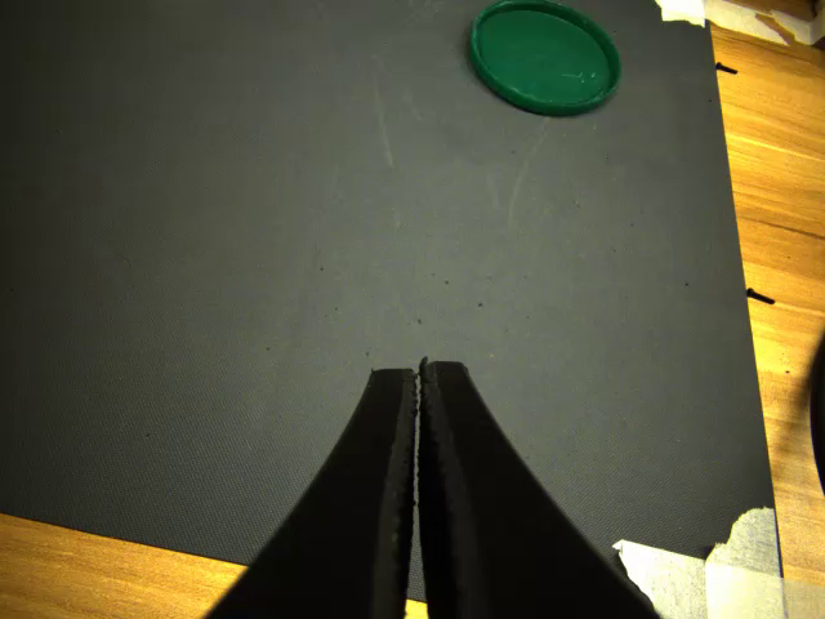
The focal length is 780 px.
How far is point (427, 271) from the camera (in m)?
0.316
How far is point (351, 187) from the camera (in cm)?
32.9
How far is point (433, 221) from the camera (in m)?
0.328
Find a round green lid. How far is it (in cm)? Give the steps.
Location: (539, 52)
Opposite edges: (471, 33), (618, 82)
Size in the image = sqrt((618 - 471)**2 + (82 - 33)**2) = 155 px
Actual size ~ 7.7 cm
Depth = focal length * actual size / size in the image = 780 * 7.7 / 155 = 38.7 cm
